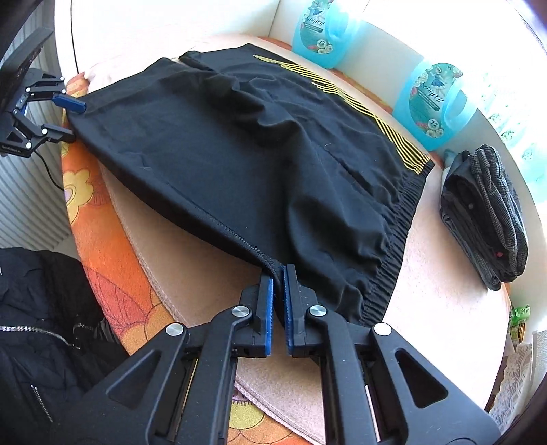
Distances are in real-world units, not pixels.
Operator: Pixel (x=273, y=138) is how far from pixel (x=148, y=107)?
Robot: 6.4 inches
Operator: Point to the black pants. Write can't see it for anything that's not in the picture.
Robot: (x=239, y=154)
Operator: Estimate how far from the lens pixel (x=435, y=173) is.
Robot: 13.0 inches
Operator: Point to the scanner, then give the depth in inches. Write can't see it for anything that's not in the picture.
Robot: can't see it
